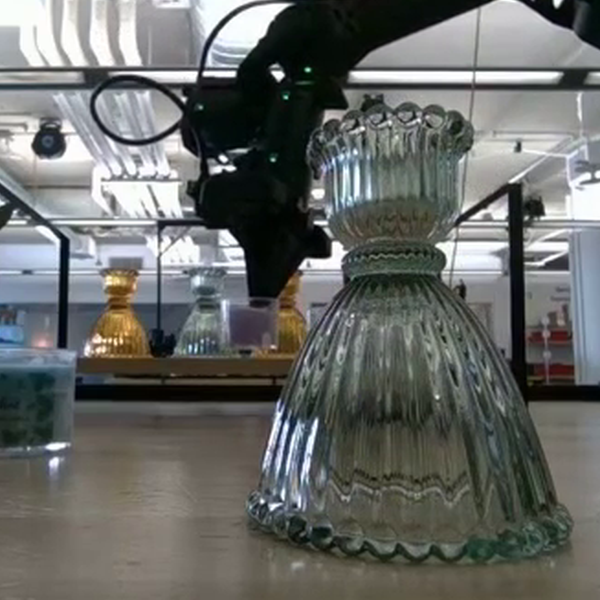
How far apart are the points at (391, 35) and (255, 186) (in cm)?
21.0
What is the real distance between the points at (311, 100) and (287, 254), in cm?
14.1
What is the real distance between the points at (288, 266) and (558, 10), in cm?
31.5
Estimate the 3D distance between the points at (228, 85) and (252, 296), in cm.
21.0
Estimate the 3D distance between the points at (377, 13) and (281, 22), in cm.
8.3
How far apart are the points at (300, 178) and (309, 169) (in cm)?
1.6
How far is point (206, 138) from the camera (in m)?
0.58
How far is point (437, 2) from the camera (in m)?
0.50
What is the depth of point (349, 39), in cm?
52.4
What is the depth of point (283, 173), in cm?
52.6
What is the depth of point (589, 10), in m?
0.46
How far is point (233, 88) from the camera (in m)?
0.57
